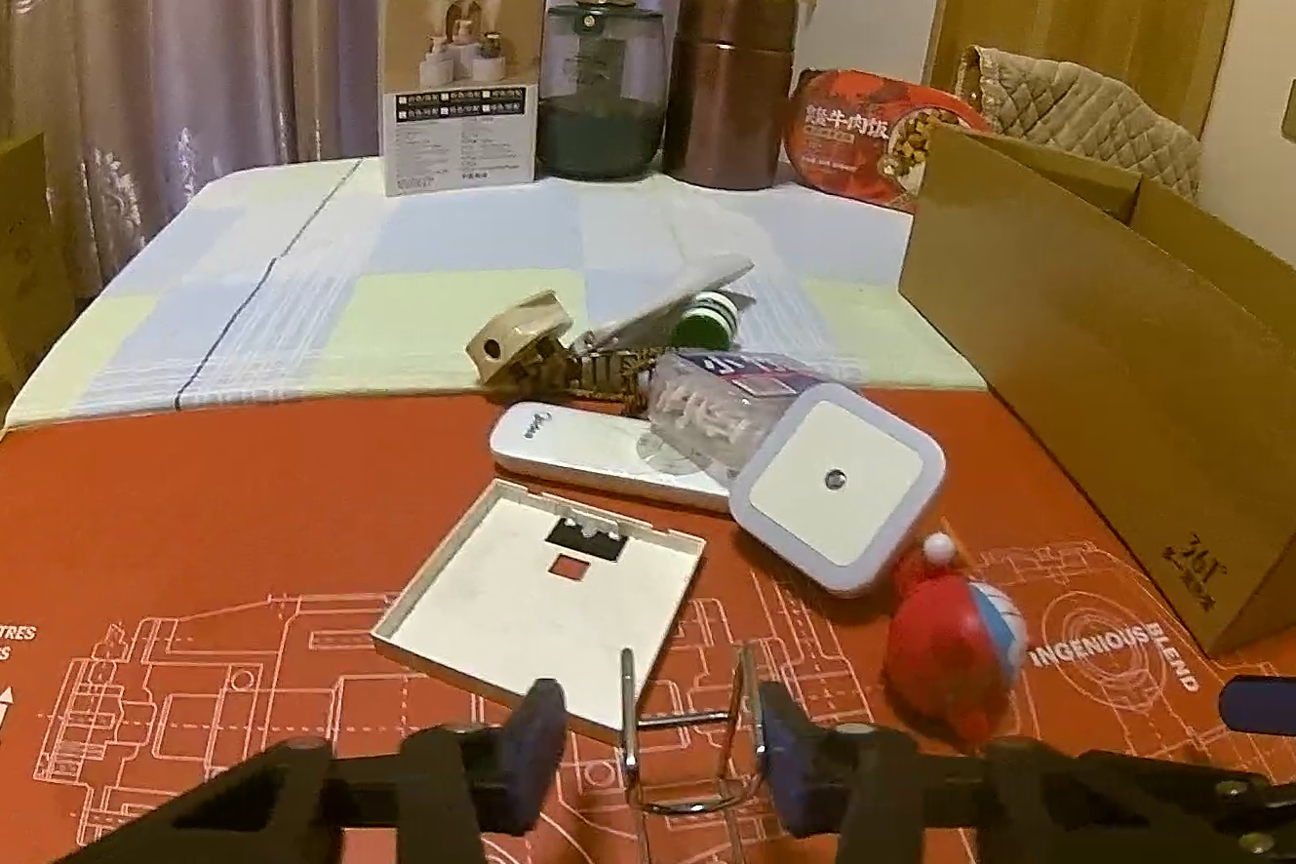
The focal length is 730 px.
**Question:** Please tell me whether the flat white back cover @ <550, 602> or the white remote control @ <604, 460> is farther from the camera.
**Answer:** The white remote control.

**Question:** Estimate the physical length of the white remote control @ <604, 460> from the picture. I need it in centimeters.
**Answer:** 8.7 centimeters.

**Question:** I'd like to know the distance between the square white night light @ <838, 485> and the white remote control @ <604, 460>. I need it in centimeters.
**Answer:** 9.3 centimeters.

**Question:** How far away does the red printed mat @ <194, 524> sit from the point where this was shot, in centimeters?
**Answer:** 25.5 centimeters.

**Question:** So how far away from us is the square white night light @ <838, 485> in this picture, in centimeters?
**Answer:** 25.0 centimeters.

